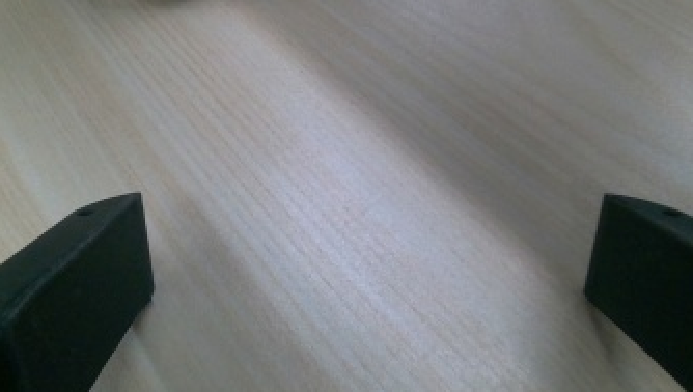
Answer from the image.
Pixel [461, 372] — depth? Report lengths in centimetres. 12.4
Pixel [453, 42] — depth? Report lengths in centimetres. 16.4
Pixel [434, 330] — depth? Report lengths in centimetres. 12.8
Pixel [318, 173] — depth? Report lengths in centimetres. 14.5
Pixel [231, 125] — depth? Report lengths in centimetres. 15.1
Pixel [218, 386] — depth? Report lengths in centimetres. 12.0
